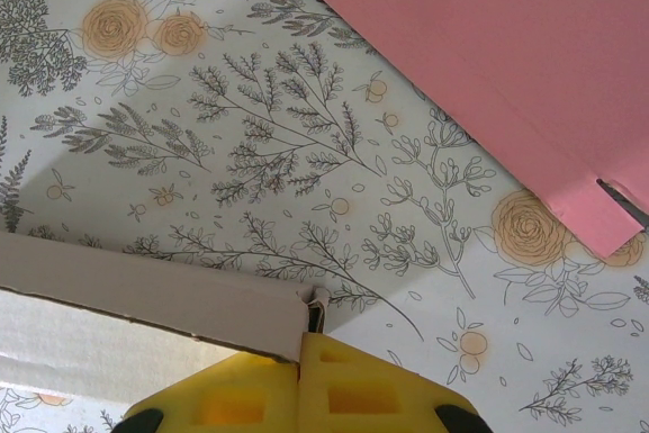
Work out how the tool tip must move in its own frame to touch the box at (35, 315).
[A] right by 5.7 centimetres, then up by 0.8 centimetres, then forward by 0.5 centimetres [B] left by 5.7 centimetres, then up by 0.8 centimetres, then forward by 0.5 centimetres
[B] left by 5.7 centimetres, then up by 0.8 centimetres, then forward by 0.5 centimetres
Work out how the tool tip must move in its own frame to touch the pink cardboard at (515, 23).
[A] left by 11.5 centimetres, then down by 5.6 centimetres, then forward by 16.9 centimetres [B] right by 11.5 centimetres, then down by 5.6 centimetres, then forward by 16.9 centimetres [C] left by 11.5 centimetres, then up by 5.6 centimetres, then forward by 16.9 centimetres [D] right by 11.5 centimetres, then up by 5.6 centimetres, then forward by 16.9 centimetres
[D] right by 11.5 centimetres, then up by 5.6 centimetres, then forward by 16.9 centimetres
